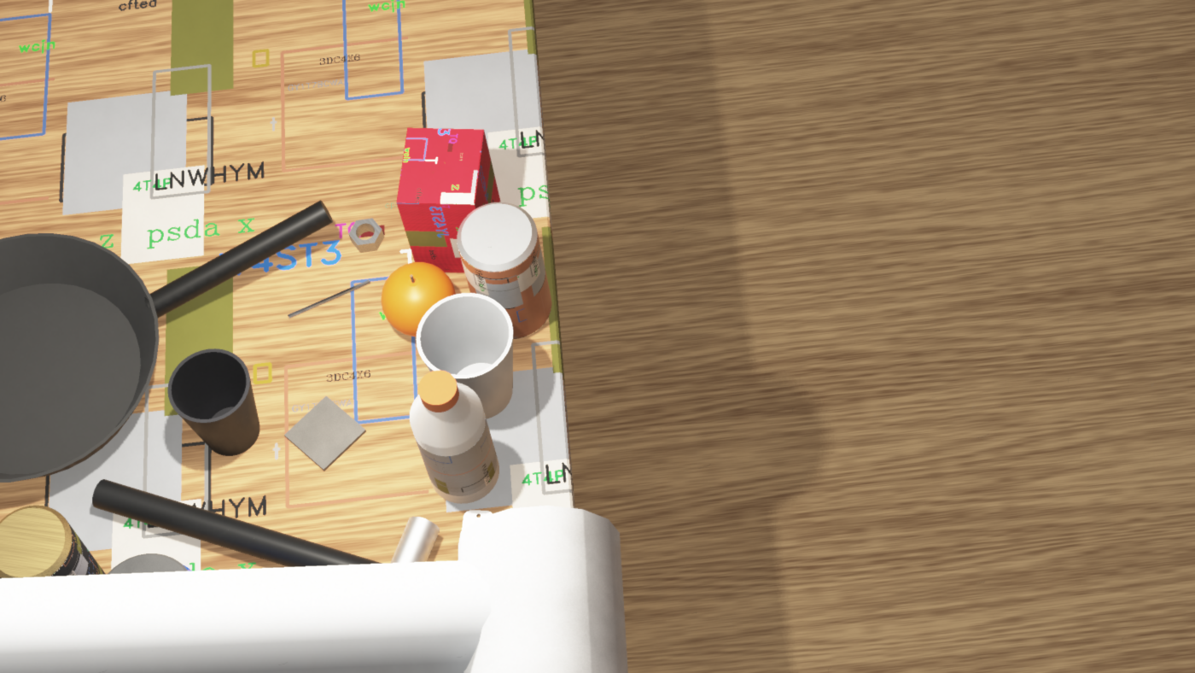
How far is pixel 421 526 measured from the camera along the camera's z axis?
5.803ft

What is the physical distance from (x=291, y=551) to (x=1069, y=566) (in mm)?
1067

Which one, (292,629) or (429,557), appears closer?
(292,629)

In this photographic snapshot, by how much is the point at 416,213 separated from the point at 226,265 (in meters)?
0.175

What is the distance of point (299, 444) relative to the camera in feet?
6.035

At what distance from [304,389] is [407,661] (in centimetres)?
57.0

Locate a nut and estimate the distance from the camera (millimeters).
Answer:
(363, 228), 1934 millimeters

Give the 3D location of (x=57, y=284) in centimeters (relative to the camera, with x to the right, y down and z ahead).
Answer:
(-47.6, -4.6, 193.6)

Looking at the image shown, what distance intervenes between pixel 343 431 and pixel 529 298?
0.193 metres

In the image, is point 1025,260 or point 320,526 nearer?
point 320,526

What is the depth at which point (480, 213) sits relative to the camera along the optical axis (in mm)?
1794

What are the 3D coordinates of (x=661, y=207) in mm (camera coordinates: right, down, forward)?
(80, -162, 2766)

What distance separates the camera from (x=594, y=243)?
9.020 ft

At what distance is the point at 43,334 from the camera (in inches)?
75.30

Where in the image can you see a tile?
(325, 433)

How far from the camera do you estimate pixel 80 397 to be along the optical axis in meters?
1.879

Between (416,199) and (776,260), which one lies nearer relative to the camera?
(416,199)

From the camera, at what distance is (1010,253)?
105.99 inches

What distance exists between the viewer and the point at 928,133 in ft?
9.140
